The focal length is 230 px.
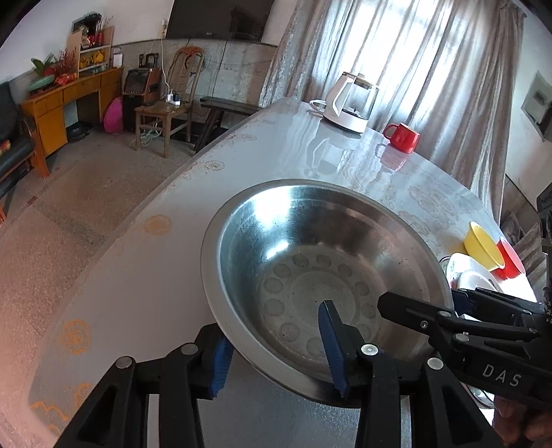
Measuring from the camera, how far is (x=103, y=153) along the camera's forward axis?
1577 mm

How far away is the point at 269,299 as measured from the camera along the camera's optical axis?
0.154 metres

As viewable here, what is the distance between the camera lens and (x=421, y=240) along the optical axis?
16.5 centimetres

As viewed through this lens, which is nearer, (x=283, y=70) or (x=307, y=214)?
(x=307, y=214)

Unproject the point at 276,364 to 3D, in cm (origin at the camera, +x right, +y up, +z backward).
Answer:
(0.0, -5.4, -7.6)

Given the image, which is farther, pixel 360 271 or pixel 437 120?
pixel 437 120

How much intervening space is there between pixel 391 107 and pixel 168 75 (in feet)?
6.606

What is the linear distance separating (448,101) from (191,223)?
6.620 feet

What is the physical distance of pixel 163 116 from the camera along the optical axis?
1.559 metres

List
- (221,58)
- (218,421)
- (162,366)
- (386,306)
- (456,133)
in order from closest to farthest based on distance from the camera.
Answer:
(162,366) → (218,421) → (386,306) → (456,133) → (221,58)

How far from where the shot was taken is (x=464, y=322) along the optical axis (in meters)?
0.072

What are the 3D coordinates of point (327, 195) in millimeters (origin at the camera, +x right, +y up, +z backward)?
(43, 24, -186)

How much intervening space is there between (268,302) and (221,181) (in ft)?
0.508

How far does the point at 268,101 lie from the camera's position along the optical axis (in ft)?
5.684

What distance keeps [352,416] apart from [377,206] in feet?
0.552

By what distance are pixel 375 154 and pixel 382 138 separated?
0.842 feet

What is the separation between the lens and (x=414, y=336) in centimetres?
11.9

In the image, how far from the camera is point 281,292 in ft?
0.526

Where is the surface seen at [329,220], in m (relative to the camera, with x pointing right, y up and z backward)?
(0.046, 0.003, -0.191)

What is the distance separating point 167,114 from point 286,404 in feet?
6.486

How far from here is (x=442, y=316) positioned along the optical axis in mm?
84

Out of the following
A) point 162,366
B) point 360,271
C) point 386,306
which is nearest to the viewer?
point 162,366

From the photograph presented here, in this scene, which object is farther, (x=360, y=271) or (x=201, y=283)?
(x=360, y=271)
